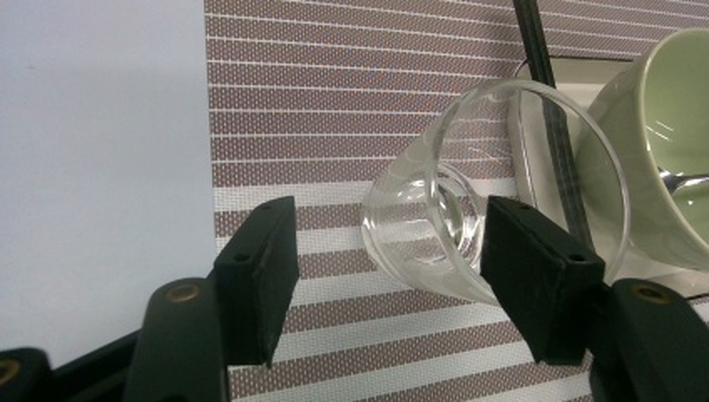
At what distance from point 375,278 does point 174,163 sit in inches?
4.22

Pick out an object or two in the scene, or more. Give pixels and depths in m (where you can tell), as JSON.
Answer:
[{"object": "striped mat", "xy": [335, 108], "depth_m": 0.189}, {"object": "clear glass", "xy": [467, 208]}]

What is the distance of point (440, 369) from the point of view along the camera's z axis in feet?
0.584

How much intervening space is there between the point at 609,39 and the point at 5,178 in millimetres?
362

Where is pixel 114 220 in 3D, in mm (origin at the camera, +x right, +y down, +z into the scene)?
(-101, 8, 151)

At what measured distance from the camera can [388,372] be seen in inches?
6.71

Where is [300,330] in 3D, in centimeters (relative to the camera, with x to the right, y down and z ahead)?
(-2.5, 5.8, 16.3)

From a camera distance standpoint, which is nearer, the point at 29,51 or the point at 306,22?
the point at 29,51

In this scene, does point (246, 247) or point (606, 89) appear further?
point (606, 89)

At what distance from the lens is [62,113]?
15.3cm

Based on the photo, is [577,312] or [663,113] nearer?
[577,312]

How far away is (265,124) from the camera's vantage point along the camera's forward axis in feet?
0.580

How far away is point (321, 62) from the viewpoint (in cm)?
19.2

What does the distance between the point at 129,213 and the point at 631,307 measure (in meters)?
0.170

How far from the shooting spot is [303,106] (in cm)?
18.4

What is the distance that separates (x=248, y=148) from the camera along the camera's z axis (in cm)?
17.2

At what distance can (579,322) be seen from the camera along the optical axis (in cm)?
7.4

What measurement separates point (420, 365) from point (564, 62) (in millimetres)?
197
